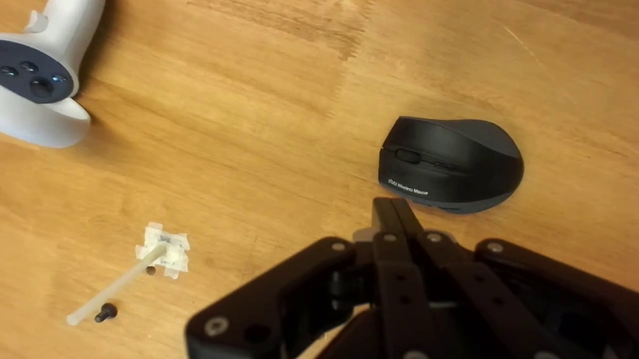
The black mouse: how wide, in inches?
2.5 in
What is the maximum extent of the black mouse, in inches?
4.0 in
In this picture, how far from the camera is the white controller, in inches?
9.5 in
